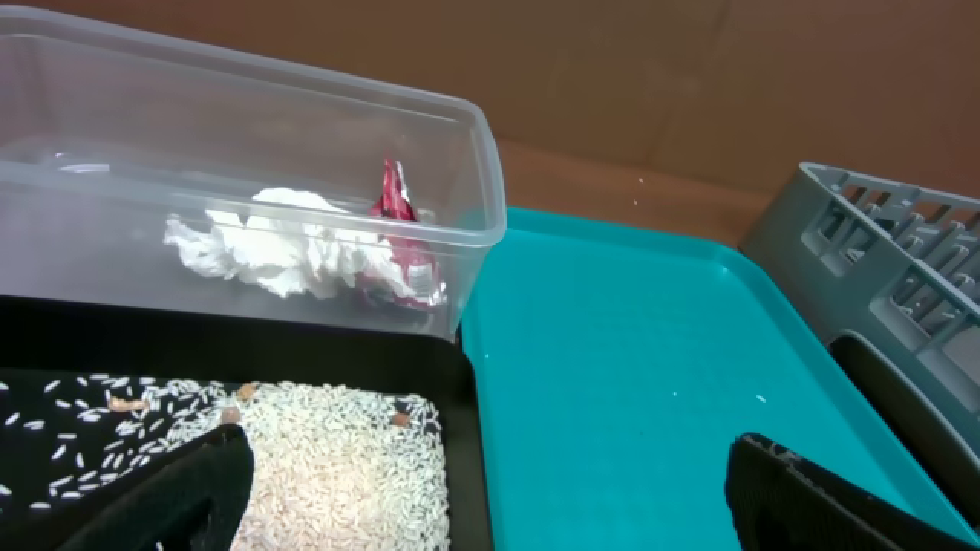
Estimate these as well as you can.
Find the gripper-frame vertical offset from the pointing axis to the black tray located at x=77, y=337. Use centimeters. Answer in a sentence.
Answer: It's 5.7 centimetres down.
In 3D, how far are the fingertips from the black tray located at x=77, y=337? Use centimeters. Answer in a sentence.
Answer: It measures 24.1 centimetres.
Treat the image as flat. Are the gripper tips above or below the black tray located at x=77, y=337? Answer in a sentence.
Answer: The gripper tips appear below the black tray located at x=77, y=337 in the image.
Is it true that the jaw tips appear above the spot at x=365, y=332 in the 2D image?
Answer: No.
